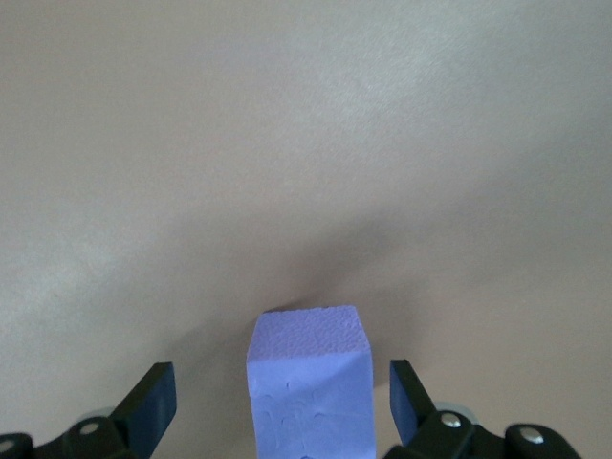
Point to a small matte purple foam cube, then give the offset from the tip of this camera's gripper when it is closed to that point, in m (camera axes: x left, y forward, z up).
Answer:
(309,381), offset (-0.011, 0.003, -0.008)

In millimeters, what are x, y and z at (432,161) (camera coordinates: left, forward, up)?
(-73, 216, 41)

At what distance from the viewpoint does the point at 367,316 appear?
0.753 ft

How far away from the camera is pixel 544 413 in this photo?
0.241 m

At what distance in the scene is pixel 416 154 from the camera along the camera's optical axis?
0.215m

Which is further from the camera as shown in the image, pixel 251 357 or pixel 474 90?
pixel 474 90

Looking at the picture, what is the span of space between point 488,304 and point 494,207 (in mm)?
60

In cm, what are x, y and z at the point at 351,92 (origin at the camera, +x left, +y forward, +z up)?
(-2.4, 21.0, 7.9)

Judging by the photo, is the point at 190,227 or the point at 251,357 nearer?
the point at 251,357

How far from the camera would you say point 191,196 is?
0.218 meters

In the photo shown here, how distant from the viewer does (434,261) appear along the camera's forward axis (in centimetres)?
22.5

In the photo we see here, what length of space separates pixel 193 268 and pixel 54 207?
90 mm

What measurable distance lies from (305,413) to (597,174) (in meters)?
0.216

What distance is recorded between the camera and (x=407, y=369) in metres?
0.138

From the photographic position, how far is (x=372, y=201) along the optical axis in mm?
219

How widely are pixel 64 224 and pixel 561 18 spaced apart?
12.22 inches

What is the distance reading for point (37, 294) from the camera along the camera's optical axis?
226mm
